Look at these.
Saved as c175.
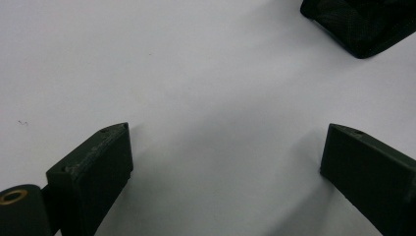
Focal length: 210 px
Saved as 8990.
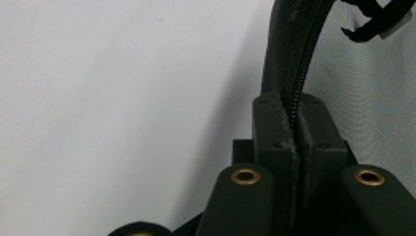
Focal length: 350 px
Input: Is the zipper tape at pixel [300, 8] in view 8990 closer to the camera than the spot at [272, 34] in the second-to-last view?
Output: Yes.
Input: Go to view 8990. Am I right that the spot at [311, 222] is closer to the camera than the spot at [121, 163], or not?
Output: Yes.
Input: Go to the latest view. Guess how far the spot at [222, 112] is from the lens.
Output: 228 mm.
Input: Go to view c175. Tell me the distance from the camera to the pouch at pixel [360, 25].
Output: 120 mm.
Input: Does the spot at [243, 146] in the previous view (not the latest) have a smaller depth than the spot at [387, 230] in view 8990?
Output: No.
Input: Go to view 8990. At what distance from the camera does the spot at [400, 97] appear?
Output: 188 mm.
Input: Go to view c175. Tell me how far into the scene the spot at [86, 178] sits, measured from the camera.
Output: 61 mm.
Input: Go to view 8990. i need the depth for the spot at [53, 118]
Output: 239 mm.
